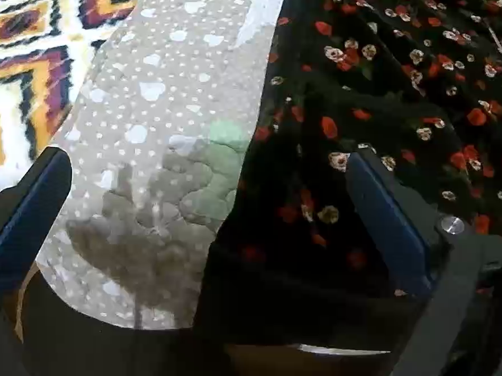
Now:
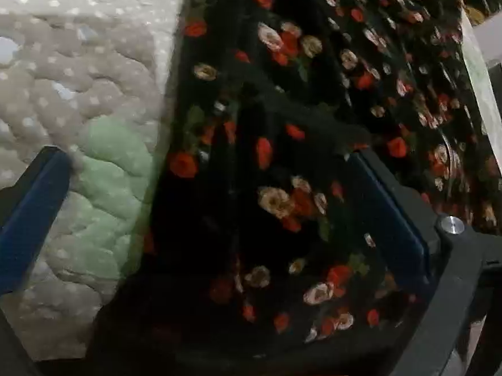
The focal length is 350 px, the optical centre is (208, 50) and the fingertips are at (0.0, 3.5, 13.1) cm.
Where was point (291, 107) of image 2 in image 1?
[355, 97]
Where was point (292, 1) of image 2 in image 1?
[349, 24]
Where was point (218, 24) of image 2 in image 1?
[285, 51]
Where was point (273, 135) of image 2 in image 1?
[338, 116]
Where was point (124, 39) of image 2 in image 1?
[230, 77]
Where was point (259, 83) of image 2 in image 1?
[318, 81]
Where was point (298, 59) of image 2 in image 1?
[361, 64]
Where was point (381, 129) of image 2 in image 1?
[458, 105]
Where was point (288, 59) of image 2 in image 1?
[351, 66]
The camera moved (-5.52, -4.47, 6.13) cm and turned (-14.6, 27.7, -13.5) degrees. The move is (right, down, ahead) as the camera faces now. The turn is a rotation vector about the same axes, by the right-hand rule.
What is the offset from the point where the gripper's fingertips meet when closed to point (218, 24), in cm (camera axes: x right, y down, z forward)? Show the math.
Same point in image 1: (285, 51)
Lens distortion: small
With the camera's turn undone = (285, 51) rotated by (14.6, -27.7, 13.5) degrees = (121, -43)
Shift in x = 121 - 218 = -97 px
Pixels from centre = 121 - 208 = -87 px
Depth = (focal length × move right - pixels from centre × move ahead) / shift = (350 × (-5.52) - (-87) × 6.13) / (-97) = (-1932 - (-533.31)) / (-97) = -1398.69 / (-97) = 14.4 cm
Right of the camera = (x - centre x) × depth / focal length = (218 - 208) × 14.4 / 350 = 0.4 cm
Down from the camera = (y - centre y) × depth / focal length = (24 - 50) × 14.4 / 350 = -1.1 cm
From the fingertips = (right, down, depth) - fingertips = (0.4, -1.1, 14.4) - (0.0, 3.5, 13.1) = (0.4, -4.6, 1.3) cm
Between the fingers? no
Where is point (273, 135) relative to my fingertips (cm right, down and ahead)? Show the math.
Same point in image 1: (338, 116)
Lens distortion: small
With the camera's turn undone = (338, 116) rotated by (14.6, -27.7, 13.5) degrees = (156, 31)
Shift in x = 156 - 273 = -117 px
Pixels from centre = 156 - 208 = -52 px
Depth = (focal length × move right - pixels from centre × move ahead) / shift = (350 × (-5.52) - (-52) × 6.13) / (-117) = (-1932 - (-318.76)) / (-117) = -1613.24 / (-117) = 13.8 cm
Right of the camera ≈ 2.7 cm
Down from the camera ≈ 3.5 cm
From the fingertips = (right, down, depth) - fingertips = (2.7, 3.5, 13.8) - (0.0, 3.5, 13.1) = (2.7, 0.0, 0.7) cm
Between the fingers? maybe
